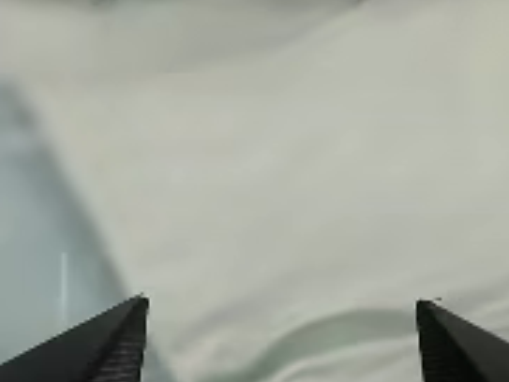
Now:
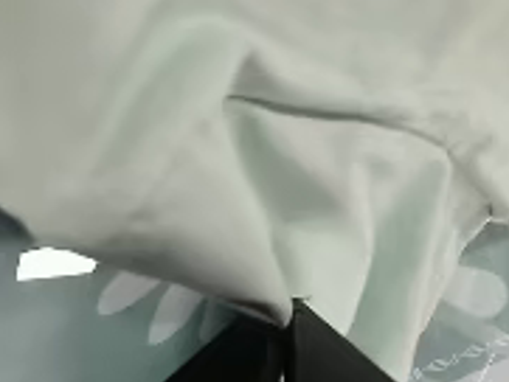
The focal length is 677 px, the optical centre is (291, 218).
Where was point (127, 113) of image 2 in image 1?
[311, 344]
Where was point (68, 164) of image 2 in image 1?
[282, 366]
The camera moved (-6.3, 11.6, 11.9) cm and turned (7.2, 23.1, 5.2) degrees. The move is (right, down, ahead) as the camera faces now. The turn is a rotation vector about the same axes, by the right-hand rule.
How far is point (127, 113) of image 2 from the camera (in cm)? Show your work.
Match in image 1: (311, 344)
Lens distortion: small
Without the rotation = (311, 344) rotated by (-7.2, -23.1, -5.2) degrees = (39, 459)
Shift in y = 459 − 113 = 346 px
Pixels from centre = 459 − 218 = 241 px
Depth = (focal length × move down − pixels from centre × move ahead) ÷ shift = (677 × 11.6 − 241 × 11.9) ÷ 346 = (7853.2 − 2867.9) ÷ 346 = 4985.3 ÷ 346 = 14.4 cm
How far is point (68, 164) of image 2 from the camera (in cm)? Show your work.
Match in image 1: (282, 366)
Lens distortion: small
Without the rotation = (282, 366) rotated by (-7.2, -23.1, -5.2) degrees = (6, 491)
Shift in y = 491 − 164 = 327 px
Pixels from centre = 491 − 218 = 273 px
Depth = (focal length × move down − pixels from centre × move ahead) ÷ shift = (677 × 11.6 − 273 × 11.9) ÷ 327 = (7853.2 − 3248.7) ÷ 327 = 4604.5 ÷ 327 = 14.1 cm
